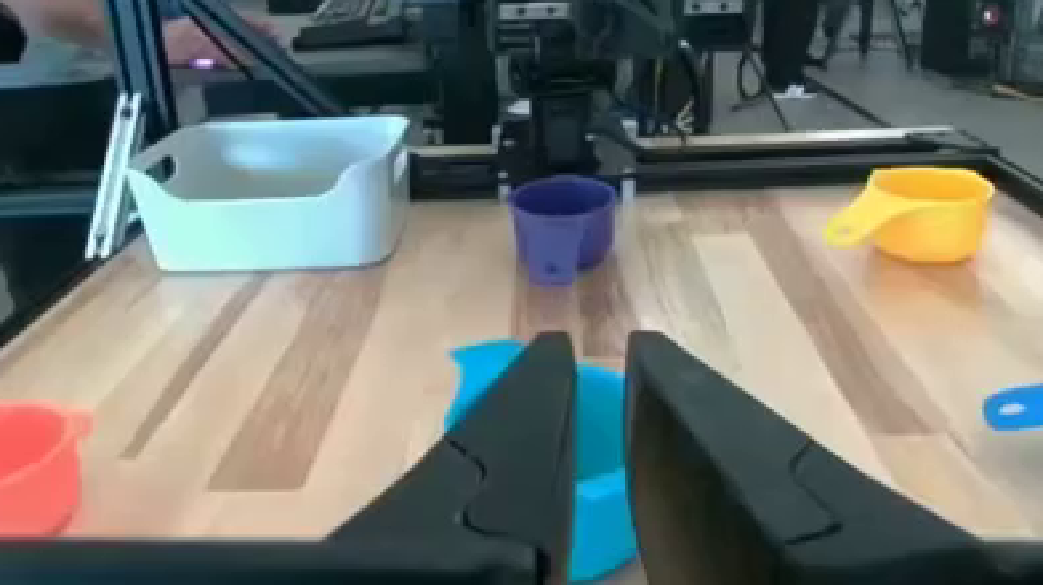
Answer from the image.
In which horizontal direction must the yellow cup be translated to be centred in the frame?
left
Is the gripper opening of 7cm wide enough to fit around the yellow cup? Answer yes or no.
no
